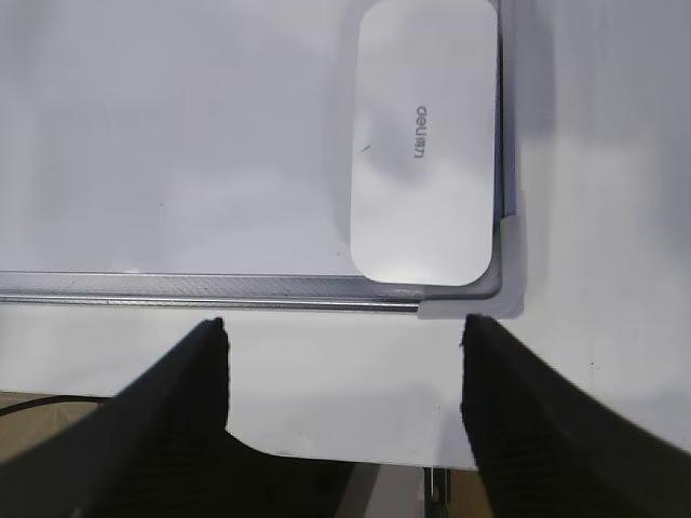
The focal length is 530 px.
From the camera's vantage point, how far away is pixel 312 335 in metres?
0.274

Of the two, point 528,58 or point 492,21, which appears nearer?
point 492,21

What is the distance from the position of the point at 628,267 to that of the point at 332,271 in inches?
5.48

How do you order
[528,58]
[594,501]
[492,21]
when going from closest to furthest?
[594,501] → [492,21] → [528,58]

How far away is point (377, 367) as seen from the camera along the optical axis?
0.266 m

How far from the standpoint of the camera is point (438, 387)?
10.24 inches

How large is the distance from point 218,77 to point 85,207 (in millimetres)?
103

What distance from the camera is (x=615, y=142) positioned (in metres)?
0.253

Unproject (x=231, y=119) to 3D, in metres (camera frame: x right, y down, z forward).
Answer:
(-0.062, -0.064, 0.283)

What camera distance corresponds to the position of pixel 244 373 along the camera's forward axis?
0.916 ft

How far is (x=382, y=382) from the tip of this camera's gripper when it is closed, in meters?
0.153

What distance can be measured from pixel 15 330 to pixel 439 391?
23.8 centimetres

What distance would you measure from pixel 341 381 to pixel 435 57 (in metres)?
0.161

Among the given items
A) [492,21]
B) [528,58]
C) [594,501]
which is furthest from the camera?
[528,58]

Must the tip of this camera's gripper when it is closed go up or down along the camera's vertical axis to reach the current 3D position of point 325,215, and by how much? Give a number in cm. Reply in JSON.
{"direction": "up", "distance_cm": 3.8}

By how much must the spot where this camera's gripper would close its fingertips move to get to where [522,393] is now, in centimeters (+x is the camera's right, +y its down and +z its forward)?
(2.9, 0.0, -3.4)

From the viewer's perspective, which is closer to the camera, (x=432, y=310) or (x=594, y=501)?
(x=594, y=501)

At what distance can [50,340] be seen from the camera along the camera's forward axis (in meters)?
0.298

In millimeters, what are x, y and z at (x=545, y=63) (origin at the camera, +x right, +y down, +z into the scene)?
(97, -87, 263)

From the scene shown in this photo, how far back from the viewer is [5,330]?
0.303m

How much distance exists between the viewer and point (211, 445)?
0.350 feet

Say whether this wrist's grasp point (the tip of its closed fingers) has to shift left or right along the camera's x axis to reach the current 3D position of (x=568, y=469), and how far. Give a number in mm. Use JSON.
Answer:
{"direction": "right", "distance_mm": 30}

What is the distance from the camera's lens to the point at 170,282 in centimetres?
28.0

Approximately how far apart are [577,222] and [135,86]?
0.797 feet

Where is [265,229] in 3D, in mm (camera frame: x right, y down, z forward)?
(-43, -5, 274)

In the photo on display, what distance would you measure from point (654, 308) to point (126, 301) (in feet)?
0.860

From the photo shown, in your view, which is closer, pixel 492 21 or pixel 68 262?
pixel 492 21
